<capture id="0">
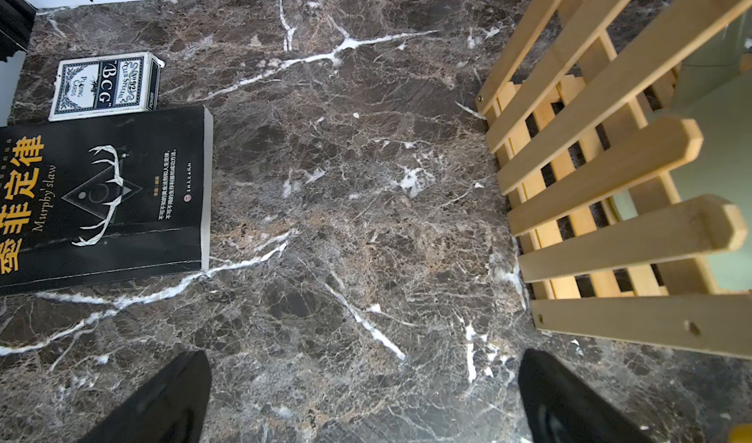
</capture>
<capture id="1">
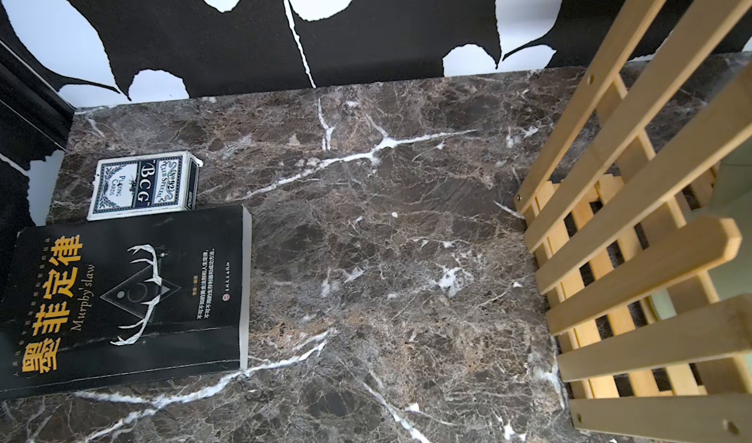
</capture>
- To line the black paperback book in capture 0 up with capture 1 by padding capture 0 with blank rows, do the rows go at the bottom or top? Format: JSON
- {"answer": "top"}
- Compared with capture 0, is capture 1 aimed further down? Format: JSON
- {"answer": "no"}
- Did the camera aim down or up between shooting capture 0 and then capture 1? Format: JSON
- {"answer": "up"}
